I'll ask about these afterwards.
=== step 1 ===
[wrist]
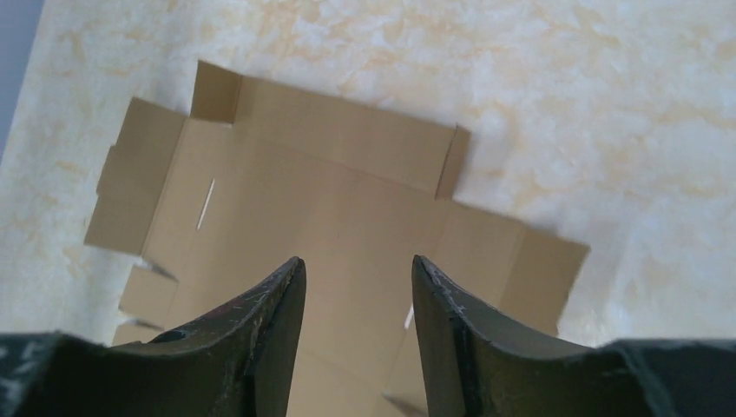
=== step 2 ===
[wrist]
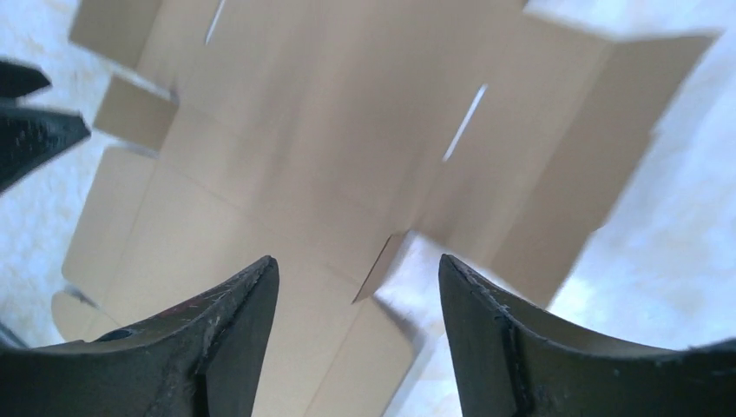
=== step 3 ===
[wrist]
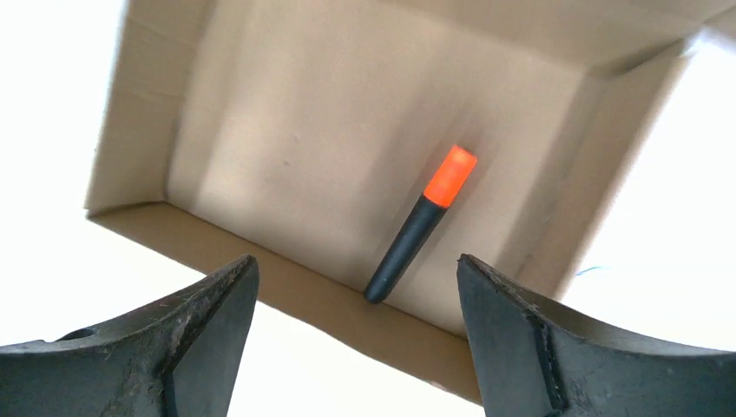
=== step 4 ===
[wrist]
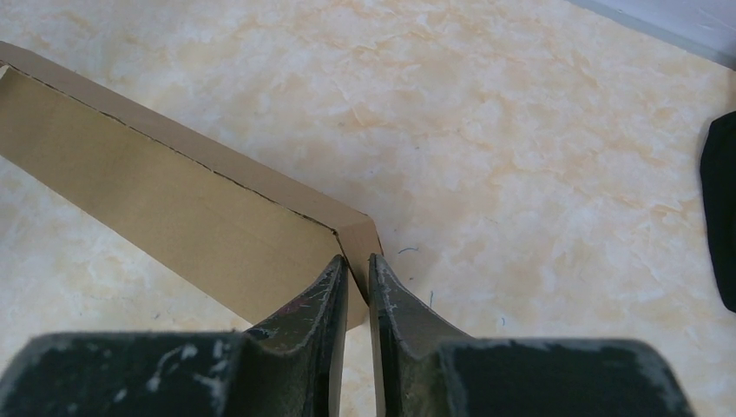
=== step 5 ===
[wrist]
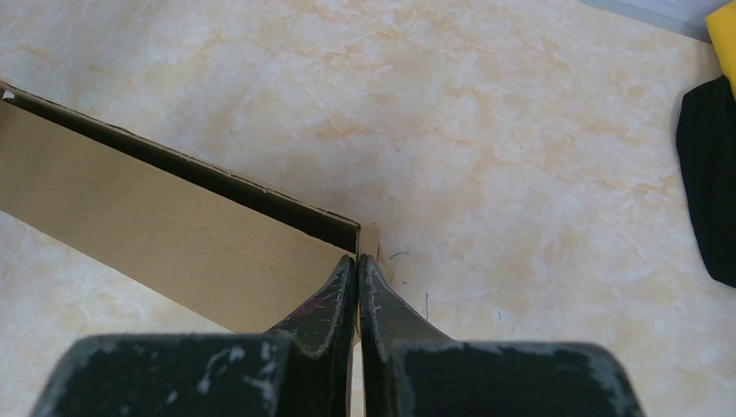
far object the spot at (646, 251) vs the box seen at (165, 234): The spot at (646, 251).
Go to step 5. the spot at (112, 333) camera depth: 0.392 m.
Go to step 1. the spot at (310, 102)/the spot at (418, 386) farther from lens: The spot at (310, 102).
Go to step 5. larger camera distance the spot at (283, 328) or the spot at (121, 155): The spot at (121, 155).
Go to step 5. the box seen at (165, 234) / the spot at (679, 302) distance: 0.412 m.
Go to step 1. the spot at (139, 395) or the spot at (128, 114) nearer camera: The spot at (139, 395).
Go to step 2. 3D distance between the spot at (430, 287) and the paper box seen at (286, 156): 0.164 m.
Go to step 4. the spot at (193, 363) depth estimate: 0.032 m.
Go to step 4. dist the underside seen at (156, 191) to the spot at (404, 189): 0.235 m.
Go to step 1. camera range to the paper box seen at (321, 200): 0.371 m.
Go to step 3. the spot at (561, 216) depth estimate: 0.208 m.
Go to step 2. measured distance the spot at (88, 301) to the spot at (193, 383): 0.436 m.
